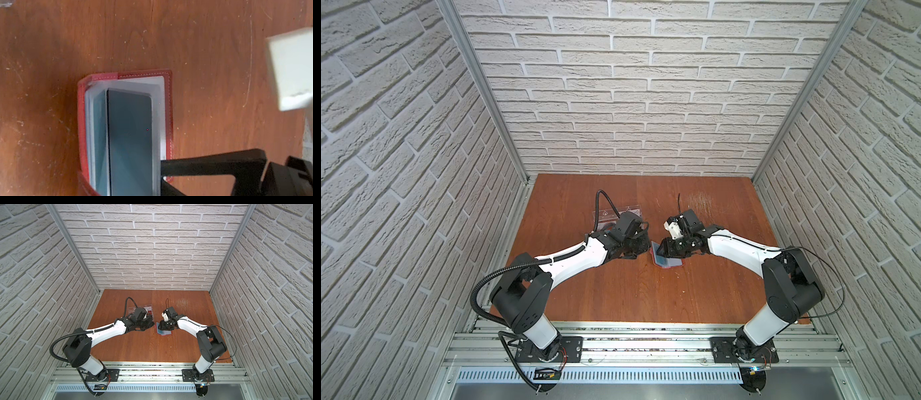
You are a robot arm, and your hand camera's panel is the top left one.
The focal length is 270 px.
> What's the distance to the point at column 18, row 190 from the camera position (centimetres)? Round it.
Its depth is about 17 cm.
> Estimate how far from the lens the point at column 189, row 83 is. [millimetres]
It's roughly 296 mm from the lens.
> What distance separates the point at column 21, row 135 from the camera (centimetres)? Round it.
Around 17 cm.
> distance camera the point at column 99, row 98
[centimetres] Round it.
19 cm.
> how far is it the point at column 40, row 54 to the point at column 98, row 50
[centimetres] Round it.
Roughly 5 cm.
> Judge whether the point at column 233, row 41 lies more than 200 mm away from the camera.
Yes
